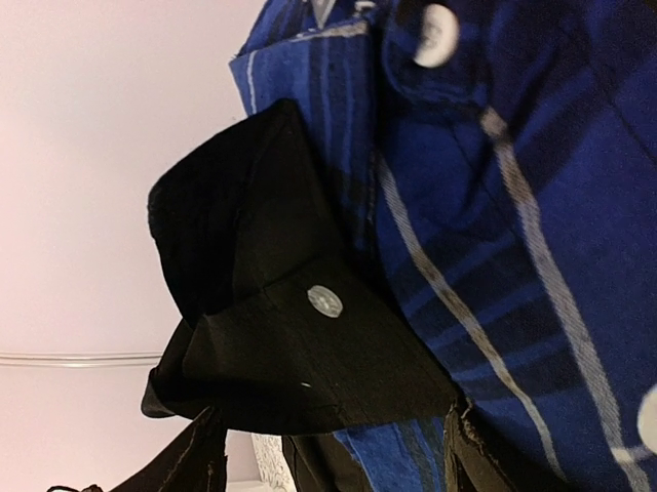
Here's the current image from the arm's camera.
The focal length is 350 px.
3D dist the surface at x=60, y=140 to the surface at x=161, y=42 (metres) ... 0.160
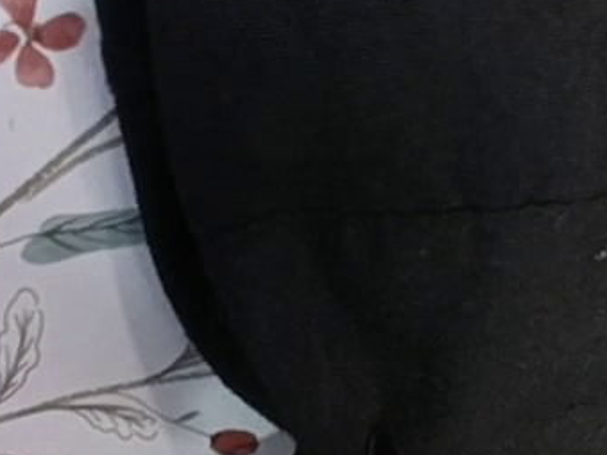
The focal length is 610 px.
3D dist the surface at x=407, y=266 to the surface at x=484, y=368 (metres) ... 0.023
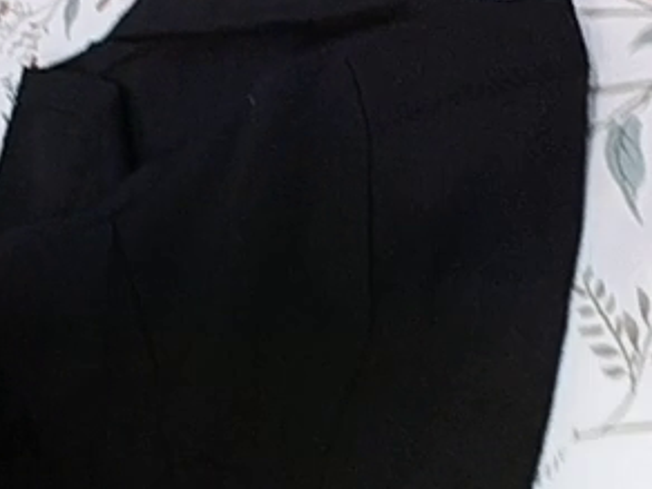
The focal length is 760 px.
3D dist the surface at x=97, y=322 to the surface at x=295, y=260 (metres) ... 0.086
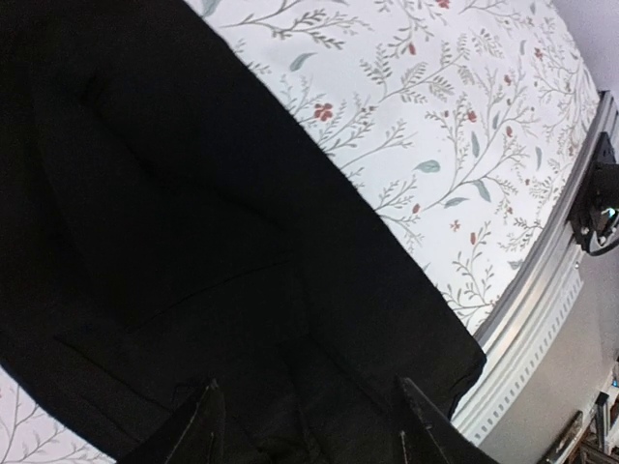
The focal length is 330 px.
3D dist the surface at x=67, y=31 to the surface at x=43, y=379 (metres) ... 0.228
